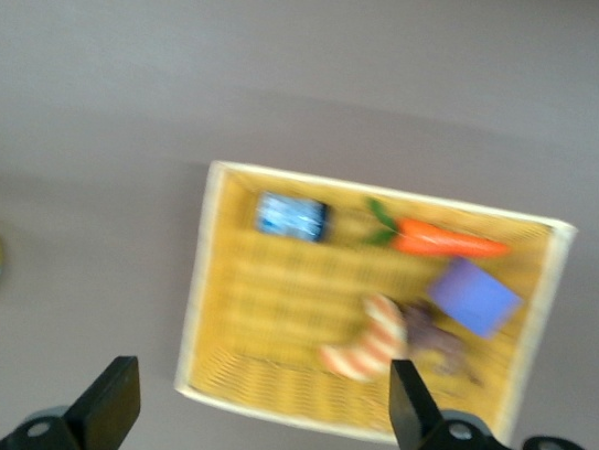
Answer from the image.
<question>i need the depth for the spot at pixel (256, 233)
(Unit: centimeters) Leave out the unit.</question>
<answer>52.1</answer>
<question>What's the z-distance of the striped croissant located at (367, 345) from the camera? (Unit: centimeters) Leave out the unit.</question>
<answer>52.4</answer>
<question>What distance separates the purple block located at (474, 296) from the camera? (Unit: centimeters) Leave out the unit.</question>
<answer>48.2</answer>
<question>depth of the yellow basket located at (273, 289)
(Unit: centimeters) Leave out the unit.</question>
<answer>53.6</answer>
